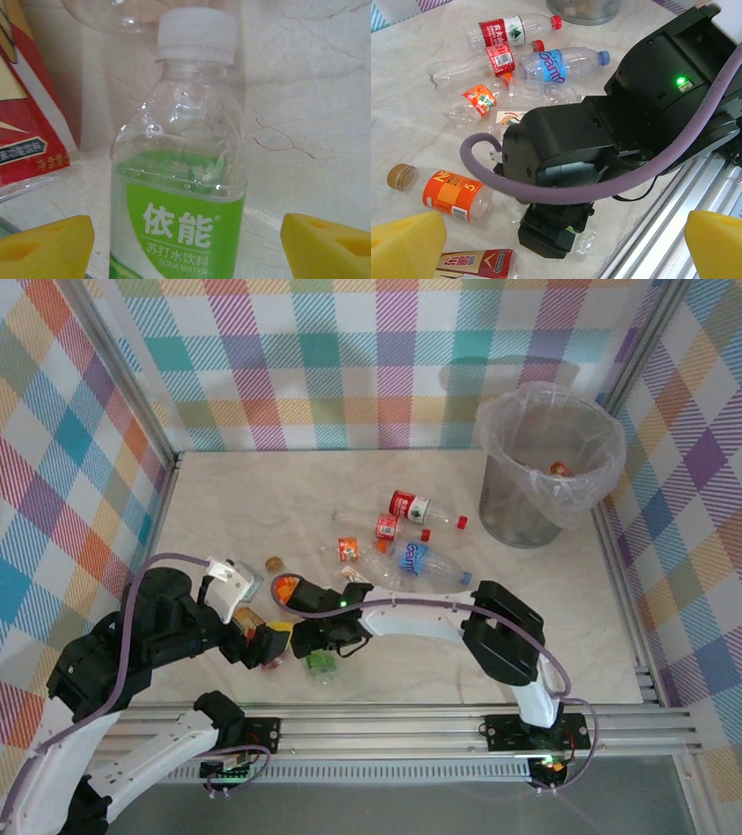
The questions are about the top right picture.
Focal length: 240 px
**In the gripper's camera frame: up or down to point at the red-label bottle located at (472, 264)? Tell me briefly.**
Down, in the camera frame.

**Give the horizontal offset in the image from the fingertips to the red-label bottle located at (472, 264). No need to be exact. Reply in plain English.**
11 centimeters left to line up with the red-label bottle located at (472, 264).

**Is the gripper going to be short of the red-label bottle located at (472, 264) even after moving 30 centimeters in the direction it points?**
no

